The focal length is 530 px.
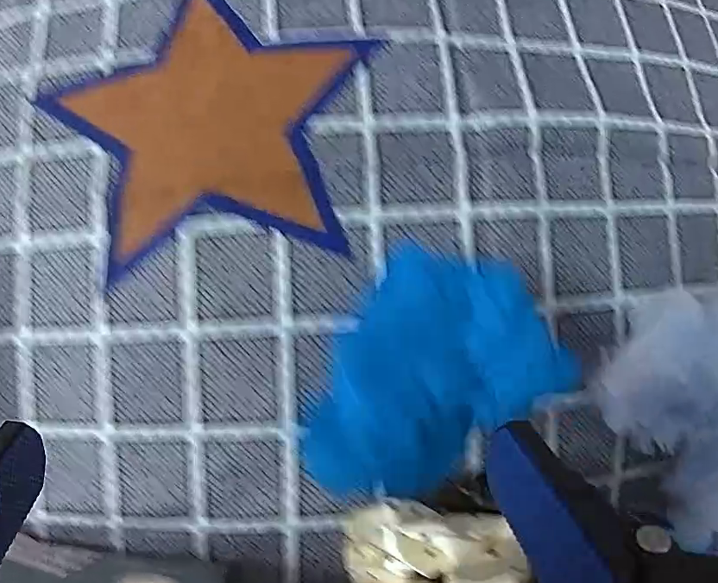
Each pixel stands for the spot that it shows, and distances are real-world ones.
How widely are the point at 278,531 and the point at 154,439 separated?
67 millimetres

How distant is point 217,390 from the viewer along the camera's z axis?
213 millimetres

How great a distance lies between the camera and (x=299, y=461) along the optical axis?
215 millimetres

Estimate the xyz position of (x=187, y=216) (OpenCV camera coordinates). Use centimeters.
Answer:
(-7.2, -3.2, 21.5)

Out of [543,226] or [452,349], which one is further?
[543,226]

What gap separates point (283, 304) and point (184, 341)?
1.76 inches

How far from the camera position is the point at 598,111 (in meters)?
0.242

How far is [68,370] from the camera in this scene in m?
0.205

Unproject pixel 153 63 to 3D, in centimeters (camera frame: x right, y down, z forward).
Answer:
(-9.2, -10.7, 21.6)

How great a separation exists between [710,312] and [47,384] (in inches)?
11.78

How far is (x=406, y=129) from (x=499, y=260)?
2.79 inches

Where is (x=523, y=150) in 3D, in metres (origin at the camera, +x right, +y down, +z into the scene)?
(0.079, -0.064, 0.235)

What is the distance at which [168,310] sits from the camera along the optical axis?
0.212 metres

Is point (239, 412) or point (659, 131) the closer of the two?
point (239, 412)

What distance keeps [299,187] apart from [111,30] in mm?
124

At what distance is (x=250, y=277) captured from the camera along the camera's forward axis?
21.7 cm

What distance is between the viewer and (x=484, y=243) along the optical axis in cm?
23.0

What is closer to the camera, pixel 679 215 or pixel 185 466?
pixel 185 466

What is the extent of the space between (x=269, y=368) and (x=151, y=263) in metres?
0.067

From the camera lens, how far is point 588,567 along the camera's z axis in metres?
0.070

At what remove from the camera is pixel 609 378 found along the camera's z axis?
9.22 inches
